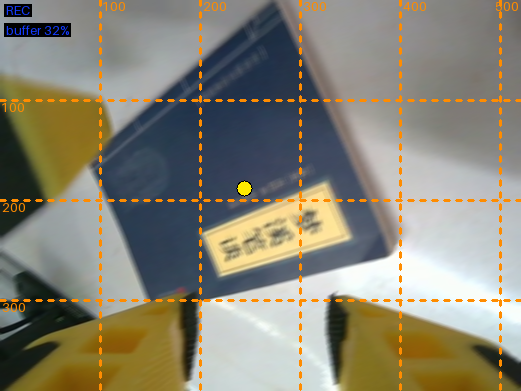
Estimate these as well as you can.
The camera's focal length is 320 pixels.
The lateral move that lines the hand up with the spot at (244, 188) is 1.1 cm left.
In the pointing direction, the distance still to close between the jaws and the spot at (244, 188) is 10.0 cm.
